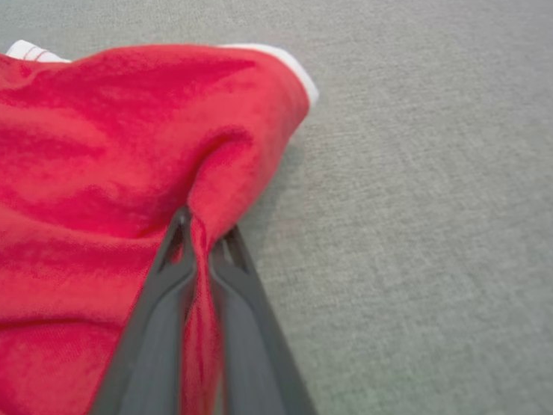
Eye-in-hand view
**Question:** What depth would a depth sensor at the camera report for point <477, 207>? [inches] Answer in JSON.
**Answer:** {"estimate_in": 5.8}

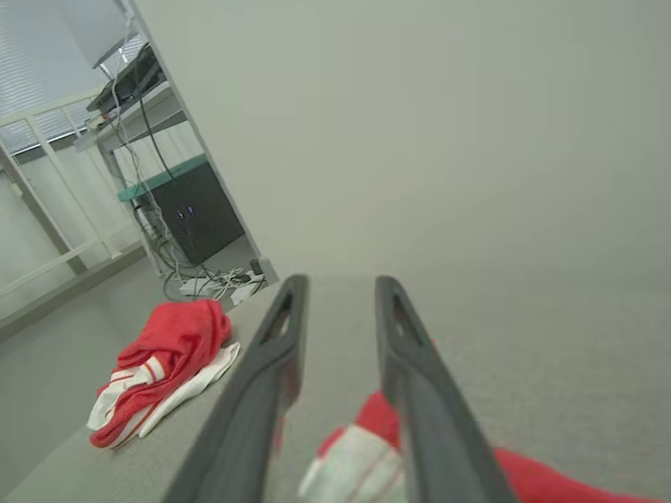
**Question:** What depth would a depth sensor at the camera report for point <118, 378>? [inches] Answer in JSON.
**Answer:** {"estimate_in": 17.4}

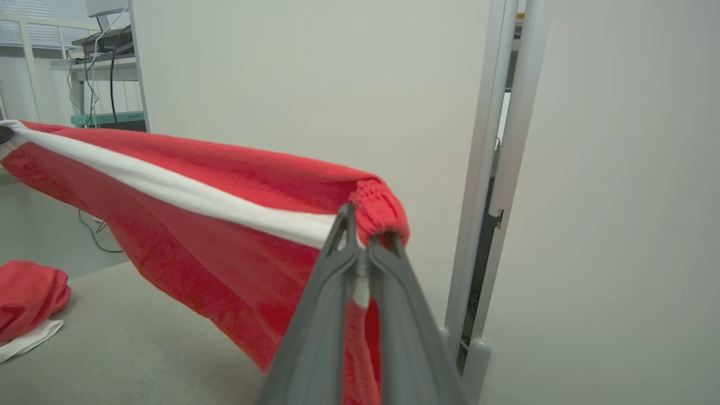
**Question:** What depth would a depth sensor at the camera report for point <165, 325>? [inches] Answer in JSON.
**Answer:** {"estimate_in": 16.6}

